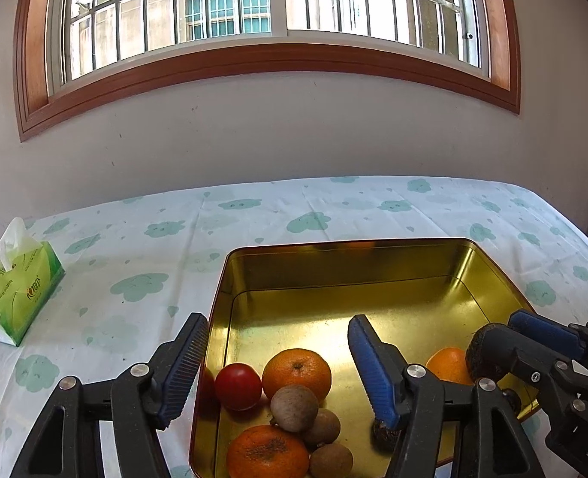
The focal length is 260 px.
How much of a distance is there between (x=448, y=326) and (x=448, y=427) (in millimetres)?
96

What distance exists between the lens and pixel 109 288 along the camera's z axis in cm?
23.9

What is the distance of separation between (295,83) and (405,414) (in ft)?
1.963

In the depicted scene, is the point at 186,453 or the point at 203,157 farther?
the point at 203,157

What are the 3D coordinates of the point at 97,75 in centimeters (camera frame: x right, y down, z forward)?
(-52.7, -46.0, 46.6)

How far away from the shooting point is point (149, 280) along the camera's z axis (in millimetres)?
254

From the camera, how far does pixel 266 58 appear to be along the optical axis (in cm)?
46.9

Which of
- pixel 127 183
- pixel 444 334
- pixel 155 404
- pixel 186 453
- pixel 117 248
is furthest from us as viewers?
pixel 127 183

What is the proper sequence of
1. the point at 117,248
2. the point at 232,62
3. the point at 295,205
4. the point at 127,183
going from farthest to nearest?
the point at 127,183, the point at 232,62, the point at 295,205, the point at 117,248

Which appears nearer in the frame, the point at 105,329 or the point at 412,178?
the point at 105,329

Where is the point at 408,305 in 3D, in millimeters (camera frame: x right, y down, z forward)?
(106, 60, 221)

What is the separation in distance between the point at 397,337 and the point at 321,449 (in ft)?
0.377

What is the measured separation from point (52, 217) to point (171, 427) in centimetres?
58.6

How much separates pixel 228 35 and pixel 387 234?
0.644 m

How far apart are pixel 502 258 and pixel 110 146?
2.653ft

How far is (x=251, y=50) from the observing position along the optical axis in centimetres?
45.4

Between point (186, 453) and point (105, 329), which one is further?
point (105, 329)

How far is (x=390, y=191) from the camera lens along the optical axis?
463 mm

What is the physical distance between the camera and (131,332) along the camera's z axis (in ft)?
0.628

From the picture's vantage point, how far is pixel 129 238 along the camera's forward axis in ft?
1.085

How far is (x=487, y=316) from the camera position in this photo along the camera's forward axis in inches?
7.70

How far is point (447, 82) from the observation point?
0.523 meters

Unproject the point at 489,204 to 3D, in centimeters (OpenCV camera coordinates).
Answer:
(40.6, -7.5, 43.4)
